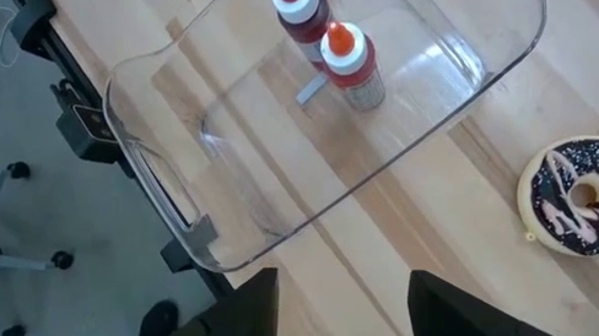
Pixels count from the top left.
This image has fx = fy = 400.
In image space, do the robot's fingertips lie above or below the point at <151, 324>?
above

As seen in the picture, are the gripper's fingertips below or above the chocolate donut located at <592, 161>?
below

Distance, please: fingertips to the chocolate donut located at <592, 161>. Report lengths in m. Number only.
0.247

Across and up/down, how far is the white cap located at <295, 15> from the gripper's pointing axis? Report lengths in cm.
left 1.9, then up 8.7

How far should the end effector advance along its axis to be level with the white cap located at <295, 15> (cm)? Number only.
18.6

